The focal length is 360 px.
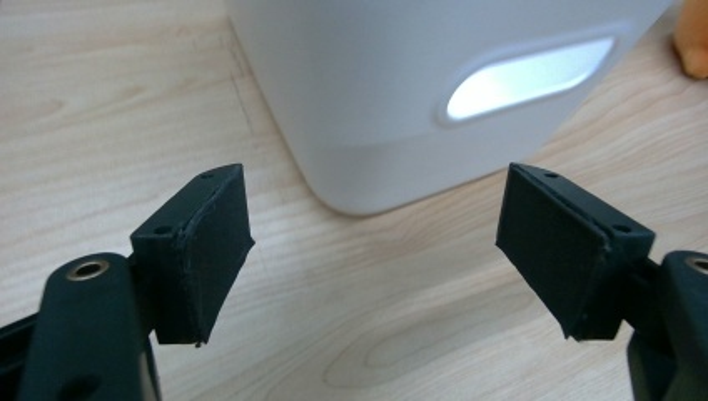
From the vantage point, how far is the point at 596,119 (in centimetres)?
30.2

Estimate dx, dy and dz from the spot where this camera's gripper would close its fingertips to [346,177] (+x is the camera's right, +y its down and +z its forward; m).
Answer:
(-0.009, -0.007, 0.073)

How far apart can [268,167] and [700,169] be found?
13.15 inches

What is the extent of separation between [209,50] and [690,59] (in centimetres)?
44.1

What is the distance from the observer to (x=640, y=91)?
332mm

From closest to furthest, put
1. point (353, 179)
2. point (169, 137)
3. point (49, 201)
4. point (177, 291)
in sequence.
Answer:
point (177, 291) < point (353, 179) < point (49, 201) < point (169, 137)

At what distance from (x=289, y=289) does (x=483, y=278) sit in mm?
113

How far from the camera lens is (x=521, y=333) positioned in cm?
20.0

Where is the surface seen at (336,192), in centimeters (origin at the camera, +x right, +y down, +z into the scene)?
(-1.0, -0.4, 19.6)

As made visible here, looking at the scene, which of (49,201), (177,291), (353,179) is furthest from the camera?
(49,201)

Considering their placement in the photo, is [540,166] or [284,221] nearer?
[284,221]

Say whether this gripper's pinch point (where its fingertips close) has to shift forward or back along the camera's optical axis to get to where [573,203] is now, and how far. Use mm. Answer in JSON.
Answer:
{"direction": "back", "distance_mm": 26}

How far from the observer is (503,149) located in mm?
223

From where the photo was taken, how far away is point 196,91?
10.29 inches

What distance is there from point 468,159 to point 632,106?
217 millimetres

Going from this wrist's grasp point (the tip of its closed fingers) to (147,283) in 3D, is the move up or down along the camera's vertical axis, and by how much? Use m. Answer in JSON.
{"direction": "down", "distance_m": 0.021}

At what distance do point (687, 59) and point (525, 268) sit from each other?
0.40 meters

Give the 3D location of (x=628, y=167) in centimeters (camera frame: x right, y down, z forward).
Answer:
(21.2, -2.5, 27.7)

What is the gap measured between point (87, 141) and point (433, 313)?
0.773 feet

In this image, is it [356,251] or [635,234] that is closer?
[635,234]

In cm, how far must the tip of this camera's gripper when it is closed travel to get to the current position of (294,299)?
11.0

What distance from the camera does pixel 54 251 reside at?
18.9cm

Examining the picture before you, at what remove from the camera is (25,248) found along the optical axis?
18.8 cm

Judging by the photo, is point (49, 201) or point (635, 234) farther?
point (49, 201)

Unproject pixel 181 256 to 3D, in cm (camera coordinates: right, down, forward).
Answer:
(-3.4, 1.1, 7.1)

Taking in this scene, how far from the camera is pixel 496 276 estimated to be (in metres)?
0.22

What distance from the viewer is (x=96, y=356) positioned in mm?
51
